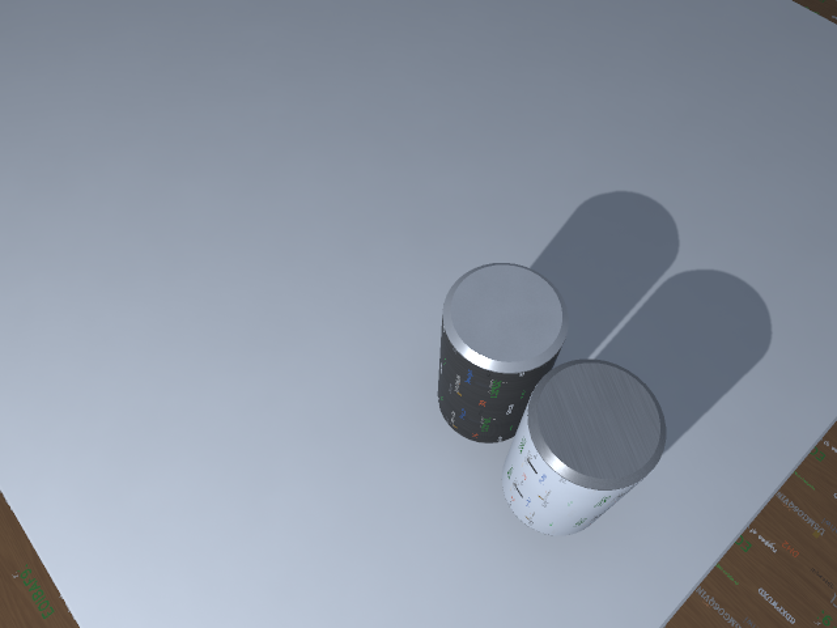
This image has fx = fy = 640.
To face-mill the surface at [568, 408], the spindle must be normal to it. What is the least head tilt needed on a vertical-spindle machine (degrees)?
0
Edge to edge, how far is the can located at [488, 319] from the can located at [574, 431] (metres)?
0.005
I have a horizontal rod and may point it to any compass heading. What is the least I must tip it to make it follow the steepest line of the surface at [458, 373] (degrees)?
90
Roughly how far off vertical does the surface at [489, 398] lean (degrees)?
0
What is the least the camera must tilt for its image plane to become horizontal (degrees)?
29
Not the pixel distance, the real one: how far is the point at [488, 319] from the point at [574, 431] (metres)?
0.070
